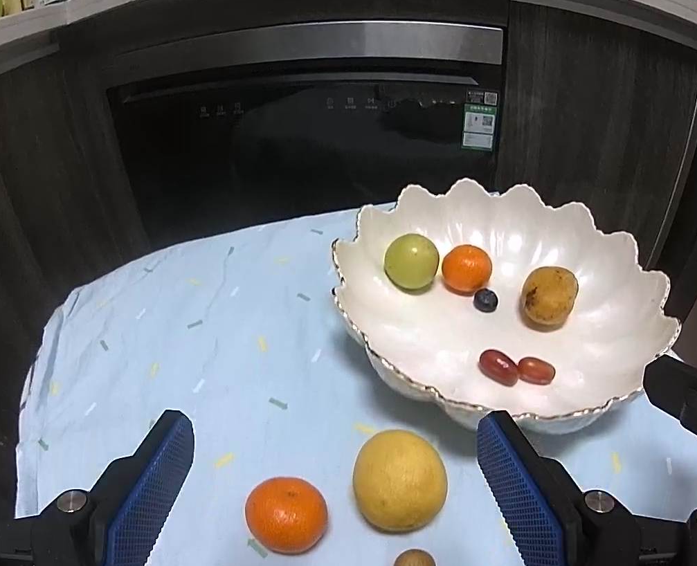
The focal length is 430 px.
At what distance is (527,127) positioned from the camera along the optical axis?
52.3 centimetres

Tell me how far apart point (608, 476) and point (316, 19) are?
57.1cm

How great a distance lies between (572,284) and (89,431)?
41.7 cm

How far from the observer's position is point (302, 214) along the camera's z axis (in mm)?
665

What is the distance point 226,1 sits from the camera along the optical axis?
460mm

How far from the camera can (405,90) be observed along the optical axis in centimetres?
51.8

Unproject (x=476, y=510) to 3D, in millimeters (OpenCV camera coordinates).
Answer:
(81, 140, 229)

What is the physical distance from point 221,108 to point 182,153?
10.6 cm

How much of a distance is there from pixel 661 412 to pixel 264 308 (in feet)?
1.18

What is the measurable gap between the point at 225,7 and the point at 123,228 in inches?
17.16

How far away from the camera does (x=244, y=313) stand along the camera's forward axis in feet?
1.23

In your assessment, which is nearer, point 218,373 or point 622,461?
point 622,461

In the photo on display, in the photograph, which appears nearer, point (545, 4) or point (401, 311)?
point (401, 311)

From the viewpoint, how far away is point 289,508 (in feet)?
0.67

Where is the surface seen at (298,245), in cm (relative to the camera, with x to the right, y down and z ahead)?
(-5.3, -4.0, 45.5)

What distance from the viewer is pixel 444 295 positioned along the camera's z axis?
378mm

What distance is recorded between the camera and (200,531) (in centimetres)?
21.9

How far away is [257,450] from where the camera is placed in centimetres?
26.9

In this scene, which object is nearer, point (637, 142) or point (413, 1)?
point (413, 1)

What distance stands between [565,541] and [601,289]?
353 mm

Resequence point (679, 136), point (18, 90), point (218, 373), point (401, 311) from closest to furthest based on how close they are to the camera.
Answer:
1. point (218, 373)
2. point (401, 311)
3. point (18, 90)
4. point (679, 136)

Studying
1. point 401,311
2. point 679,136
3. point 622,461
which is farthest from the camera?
point 679,136

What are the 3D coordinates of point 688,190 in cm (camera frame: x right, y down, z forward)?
(54.7, -15.5, 51.0)
